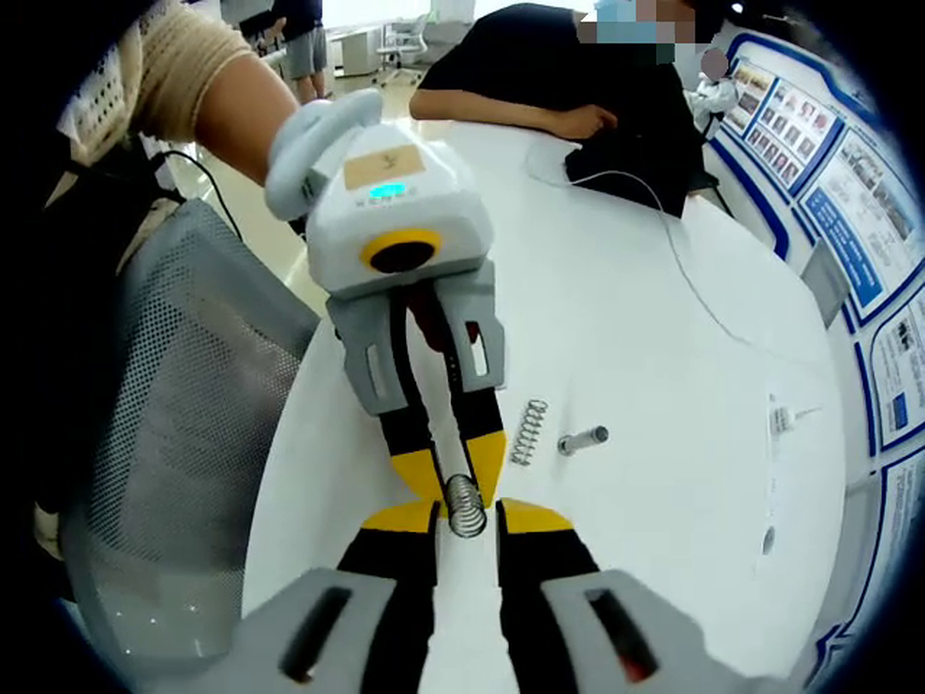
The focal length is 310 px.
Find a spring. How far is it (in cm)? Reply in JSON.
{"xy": [528, 433], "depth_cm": 23.5}
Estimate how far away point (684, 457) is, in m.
0.237
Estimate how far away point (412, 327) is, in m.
0.262
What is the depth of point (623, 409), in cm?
25.1
